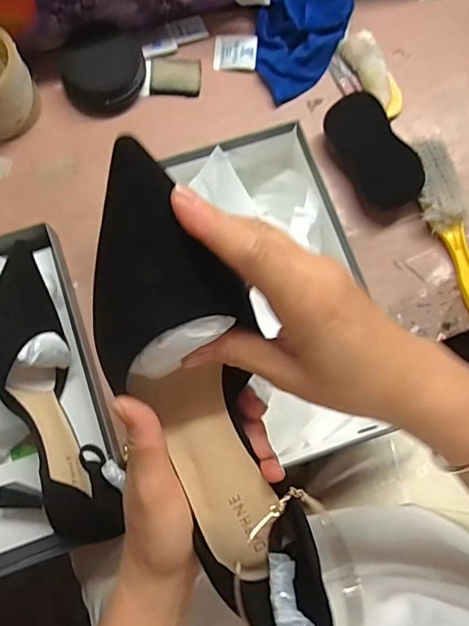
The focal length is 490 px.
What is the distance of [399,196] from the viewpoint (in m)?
0.529

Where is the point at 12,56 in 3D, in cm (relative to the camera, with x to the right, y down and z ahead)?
(-22.4, -25.9, 47.8)

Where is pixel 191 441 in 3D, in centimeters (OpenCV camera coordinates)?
(-2.5, 7.3, 28.2)

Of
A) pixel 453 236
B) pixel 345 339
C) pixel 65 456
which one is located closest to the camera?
pixel 345 339

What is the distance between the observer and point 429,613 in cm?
28.9

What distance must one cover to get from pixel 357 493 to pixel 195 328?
341 millimetres

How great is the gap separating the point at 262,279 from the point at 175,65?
0.445 m

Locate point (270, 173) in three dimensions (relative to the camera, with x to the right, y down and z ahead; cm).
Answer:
(3.9, -14.7, 51.1)

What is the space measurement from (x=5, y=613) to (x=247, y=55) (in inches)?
48.33

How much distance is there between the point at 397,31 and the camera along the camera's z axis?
58.2 centimetres

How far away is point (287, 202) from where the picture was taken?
20.35 inches

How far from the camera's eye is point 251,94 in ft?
1.841

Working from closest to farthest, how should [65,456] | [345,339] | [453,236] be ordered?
[345,339] < [65,456] < [453,236]

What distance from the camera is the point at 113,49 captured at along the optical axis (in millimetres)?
515

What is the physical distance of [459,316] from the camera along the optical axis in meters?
0.523

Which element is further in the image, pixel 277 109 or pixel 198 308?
pixel 277 109

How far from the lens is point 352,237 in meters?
0.540

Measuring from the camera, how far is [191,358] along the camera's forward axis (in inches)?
9.75

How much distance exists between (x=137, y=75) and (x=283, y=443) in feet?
1.402

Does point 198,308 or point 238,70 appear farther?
point 238,70

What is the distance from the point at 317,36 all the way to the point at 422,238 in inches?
10.14

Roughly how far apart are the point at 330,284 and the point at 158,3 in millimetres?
468
